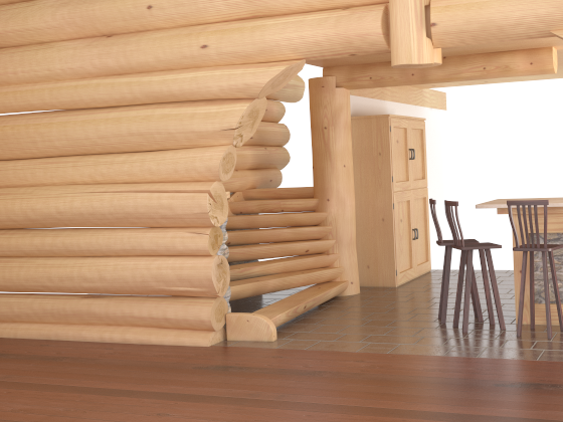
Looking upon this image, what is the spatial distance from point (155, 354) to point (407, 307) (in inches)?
132

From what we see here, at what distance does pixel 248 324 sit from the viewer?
29.6 feet

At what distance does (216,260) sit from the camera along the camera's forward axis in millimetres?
8869

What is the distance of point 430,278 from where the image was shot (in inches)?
516

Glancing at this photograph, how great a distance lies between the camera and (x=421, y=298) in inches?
442

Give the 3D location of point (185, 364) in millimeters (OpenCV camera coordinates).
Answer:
(-863, 1378, 8112)

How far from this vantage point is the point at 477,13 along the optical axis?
7.57 metres

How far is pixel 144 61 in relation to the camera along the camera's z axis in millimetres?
9027

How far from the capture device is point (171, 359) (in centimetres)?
836

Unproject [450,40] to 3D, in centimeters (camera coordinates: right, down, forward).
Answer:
(149, -150, 778)

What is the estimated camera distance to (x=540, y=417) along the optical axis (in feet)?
19.5

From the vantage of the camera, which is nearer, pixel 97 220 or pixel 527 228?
pixel 527 228

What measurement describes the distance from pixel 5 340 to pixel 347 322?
371cm

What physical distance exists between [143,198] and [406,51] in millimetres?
3078

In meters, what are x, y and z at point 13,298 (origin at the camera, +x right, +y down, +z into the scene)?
(-2.96, 0.97, 9.99)

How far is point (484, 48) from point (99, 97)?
4.52 meters

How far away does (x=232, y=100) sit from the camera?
28.9 ft

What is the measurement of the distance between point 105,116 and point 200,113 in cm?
113

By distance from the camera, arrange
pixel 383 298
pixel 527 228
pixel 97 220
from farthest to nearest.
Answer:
pixel 383 298 > pixel 97 220 > pixel 527 228

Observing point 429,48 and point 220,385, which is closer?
point 220,385

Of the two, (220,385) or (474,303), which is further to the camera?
(474,303)

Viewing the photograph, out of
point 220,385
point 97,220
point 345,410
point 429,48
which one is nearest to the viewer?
point 345,410

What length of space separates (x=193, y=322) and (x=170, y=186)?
1380mm
